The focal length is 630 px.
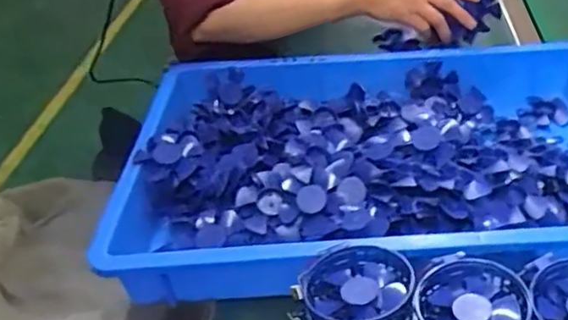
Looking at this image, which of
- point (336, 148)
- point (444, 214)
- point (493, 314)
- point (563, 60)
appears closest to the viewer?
point (493, 314)

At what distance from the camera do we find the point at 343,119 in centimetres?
78.5

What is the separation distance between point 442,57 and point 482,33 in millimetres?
72

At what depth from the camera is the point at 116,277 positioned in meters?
0.599

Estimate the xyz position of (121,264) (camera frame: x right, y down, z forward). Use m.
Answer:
(-0.145, 0.095, 0.598)

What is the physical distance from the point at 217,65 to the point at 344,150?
22.4cm

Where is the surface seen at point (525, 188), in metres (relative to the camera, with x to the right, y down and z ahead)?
(0.242, 0.028, 0.603)

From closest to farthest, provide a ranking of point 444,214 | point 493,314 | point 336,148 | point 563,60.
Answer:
point 493,314
point 444,214
point 336,148
point 563,60

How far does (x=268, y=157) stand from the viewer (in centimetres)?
71.9

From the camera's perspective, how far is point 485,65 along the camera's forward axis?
806mm

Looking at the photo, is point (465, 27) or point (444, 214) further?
point (465, 27)

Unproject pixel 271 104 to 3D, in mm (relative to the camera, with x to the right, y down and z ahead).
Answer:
(-15, -72, 826)

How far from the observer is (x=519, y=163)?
606 millimetres

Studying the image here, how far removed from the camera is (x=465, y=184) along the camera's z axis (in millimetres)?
582

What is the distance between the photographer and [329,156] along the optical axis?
69.2 centimetres

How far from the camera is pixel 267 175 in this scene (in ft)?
2.264

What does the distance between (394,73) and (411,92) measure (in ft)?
0.119

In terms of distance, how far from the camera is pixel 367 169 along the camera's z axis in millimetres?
659

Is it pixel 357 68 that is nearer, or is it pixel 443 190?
pixel 443 190

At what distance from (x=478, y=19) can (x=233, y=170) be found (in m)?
0.391

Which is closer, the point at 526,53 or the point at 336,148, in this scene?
the point at 336,148

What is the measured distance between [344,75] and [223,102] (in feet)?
0.531

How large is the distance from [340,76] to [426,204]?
28.5cm
